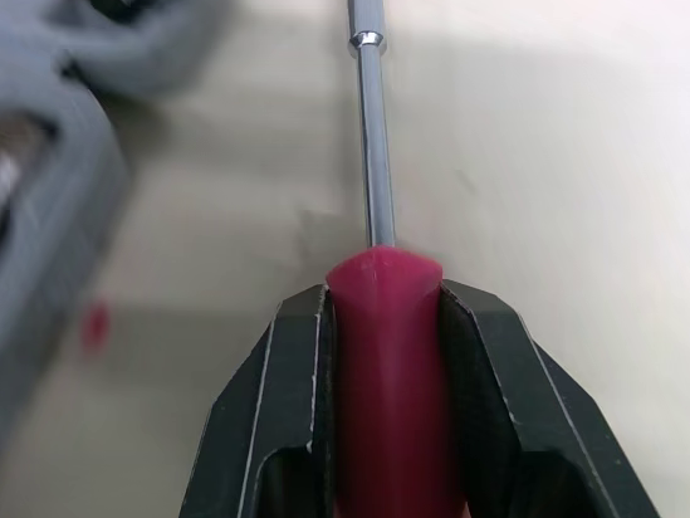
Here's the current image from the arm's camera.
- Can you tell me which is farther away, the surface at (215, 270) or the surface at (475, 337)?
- the surface at (215, 270)
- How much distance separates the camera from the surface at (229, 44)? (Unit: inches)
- 4.9 inches
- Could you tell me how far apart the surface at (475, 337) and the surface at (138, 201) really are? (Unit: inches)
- 3.0 inches
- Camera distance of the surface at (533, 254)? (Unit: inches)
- 4.3 inches
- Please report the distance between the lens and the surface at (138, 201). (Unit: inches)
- 4.2 inches
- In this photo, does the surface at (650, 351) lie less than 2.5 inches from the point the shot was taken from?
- no
